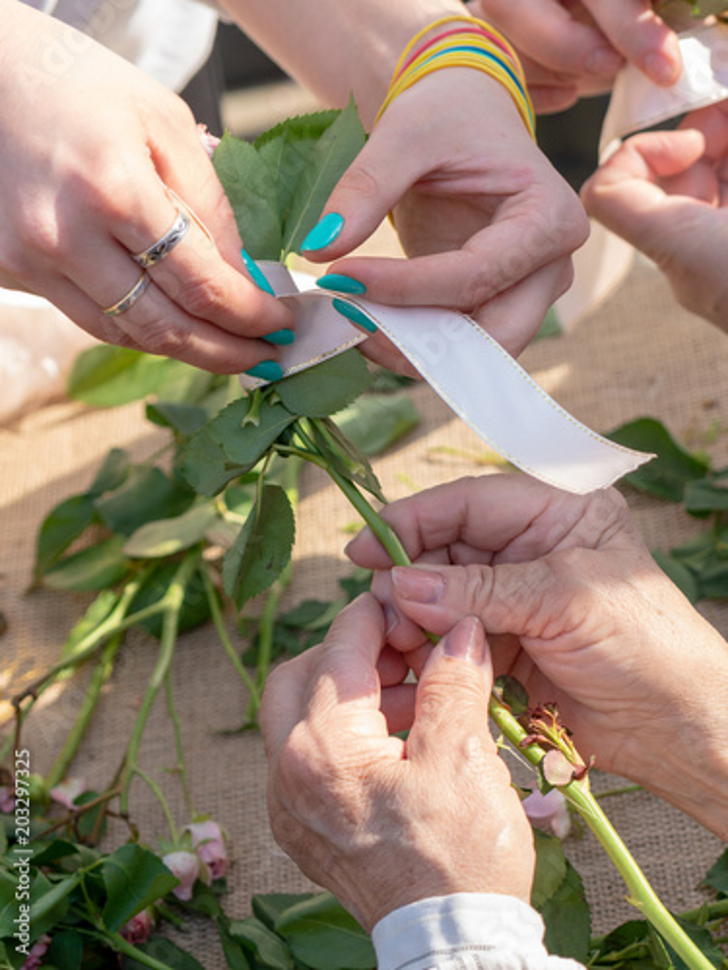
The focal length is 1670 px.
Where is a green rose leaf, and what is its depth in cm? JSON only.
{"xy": [323, 175], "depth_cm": 61.1}
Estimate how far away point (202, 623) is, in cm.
80.1
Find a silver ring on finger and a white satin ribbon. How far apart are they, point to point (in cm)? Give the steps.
Silver ring on finger: at (164, 241), depth ~ 57.0 cm
White satin ribbon: at (459, 383), depth ~ 58.5 cm
Difference across the image ~ 11.2 cm
Depth difference = 58.5 - 57.0 = 1.5 cm
Straight-line distance = sqrt(difference across the image**2 + depth difference**2) = sqrt(11.2**2 + 1.5**2) = 11.3 cm
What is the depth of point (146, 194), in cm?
56.1
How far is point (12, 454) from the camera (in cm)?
94.3
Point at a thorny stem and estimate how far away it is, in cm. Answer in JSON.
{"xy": [160, 668], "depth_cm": 73.2}
